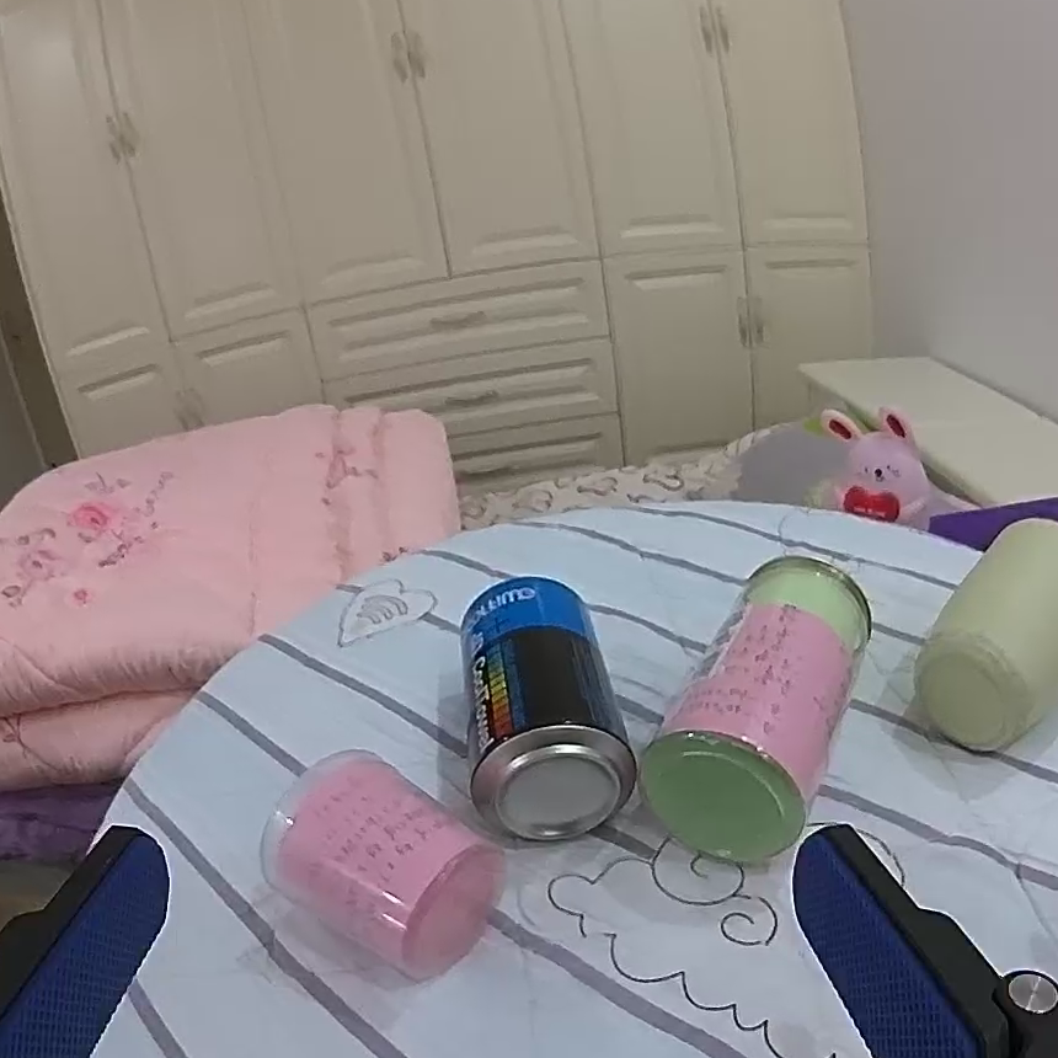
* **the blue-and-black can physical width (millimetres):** 56
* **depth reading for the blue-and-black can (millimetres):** 274
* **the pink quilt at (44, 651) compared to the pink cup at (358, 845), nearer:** pink cup
